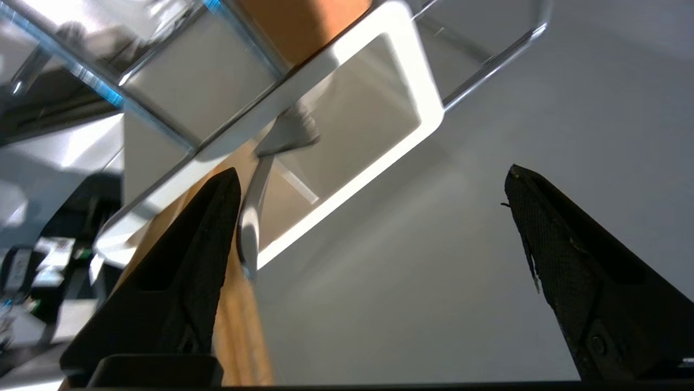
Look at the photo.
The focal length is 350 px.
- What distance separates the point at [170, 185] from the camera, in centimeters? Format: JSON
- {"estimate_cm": 14.0}
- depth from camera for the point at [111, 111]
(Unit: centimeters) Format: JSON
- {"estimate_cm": 40.2}
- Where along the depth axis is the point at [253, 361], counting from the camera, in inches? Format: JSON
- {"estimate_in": 6.2}
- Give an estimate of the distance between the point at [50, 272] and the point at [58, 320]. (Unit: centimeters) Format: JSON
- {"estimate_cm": 10.0}
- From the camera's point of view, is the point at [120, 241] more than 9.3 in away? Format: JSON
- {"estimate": false}
